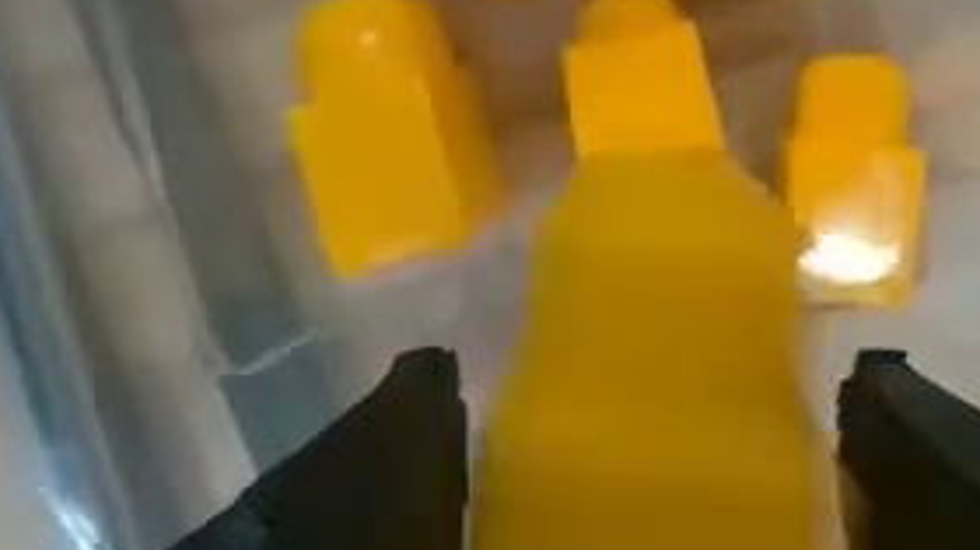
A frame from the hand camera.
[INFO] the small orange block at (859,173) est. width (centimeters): 3.3
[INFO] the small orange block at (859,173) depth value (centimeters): 26.6
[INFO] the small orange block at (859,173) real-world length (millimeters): 59
